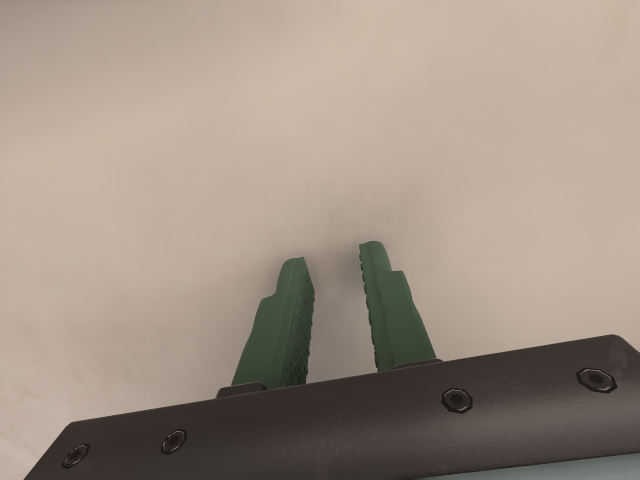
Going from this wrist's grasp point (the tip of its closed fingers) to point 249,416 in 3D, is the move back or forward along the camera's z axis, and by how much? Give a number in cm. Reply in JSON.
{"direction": "back", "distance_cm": 9.1}

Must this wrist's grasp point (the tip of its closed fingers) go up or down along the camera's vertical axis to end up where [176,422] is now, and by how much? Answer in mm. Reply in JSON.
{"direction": "down", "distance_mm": 22}

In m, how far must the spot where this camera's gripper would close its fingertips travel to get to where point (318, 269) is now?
0.02

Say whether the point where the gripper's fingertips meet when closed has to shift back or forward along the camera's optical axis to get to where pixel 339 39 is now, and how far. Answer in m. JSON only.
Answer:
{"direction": "back", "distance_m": 0.025}

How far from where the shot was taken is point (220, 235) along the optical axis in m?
0.16

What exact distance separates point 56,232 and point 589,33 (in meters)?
0.25

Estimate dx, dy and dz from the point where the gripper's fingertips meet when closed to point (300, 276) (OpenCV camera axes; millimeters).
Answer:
(-15, 2, -18)

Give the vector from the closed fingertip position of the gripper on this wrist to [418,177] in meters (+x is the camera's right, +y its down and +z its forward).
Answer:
(0.037, -0.041, -0.005)

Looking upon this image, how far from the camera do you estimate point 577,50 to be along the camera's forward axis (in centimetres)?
12.5

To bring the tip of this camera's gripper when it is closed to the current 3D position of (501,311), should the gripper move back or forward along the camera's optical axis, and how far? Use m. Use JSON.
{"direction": "forward", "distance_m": 0.023}

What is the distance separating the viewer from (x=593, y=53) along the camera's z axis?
4.94 inches

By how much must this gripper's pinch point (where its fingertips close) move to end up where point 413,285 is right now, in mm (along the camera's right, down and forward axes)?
(41, 10, 18)

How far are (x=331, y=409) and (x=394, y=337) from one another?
34mm

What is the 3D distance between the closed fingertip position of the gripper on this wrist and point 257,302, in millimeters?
53

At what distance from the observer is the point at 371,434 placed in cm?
5.2

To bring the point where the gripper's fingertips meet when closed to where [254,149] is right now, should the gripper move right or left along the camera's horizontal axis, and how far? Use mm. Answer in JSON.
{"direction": "left", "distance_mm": 36}

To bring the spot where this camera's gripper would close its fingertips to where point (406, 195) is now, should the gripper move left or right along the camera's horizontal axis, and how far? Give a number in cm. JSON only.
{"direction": "right", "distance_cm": 3.2}

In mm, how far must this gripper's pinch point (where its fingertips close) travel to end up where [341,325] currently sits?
46

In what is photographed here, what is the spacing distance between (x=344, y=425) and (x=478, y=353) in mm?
161

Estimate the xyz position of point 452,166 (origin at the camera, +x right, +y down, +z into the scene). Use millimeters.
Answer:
(58, -32, 145)
